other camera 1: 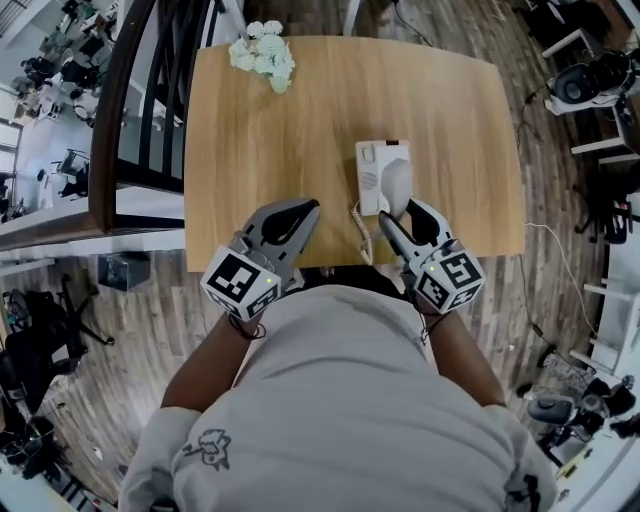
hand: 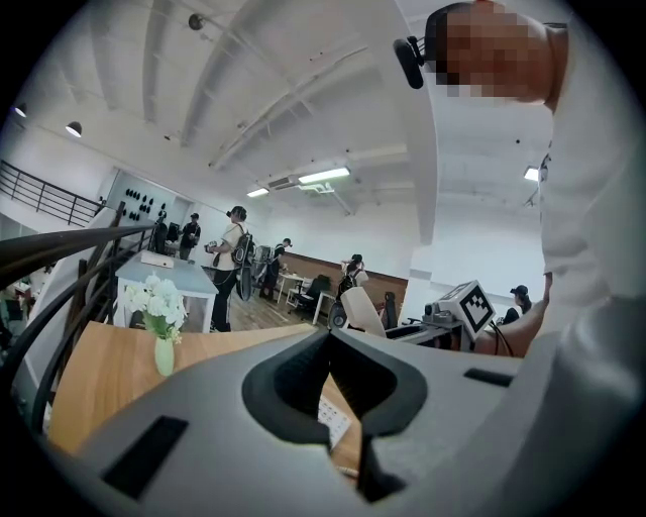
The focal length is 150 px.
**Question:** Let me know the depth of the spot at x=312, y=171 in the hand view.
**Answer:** 10.8 feet

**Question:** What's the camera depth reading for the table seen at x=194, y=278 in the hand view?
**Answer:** 3.9 feet

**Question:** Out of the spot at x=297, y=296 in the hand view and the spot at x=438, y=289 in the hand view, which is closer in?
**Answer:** the spot at x=438, y=289 in the hand view

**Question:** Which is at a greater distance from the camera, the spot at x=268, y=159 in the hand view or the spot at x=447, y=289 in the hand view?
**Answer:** the spot at x=268, y=159 in the hand view

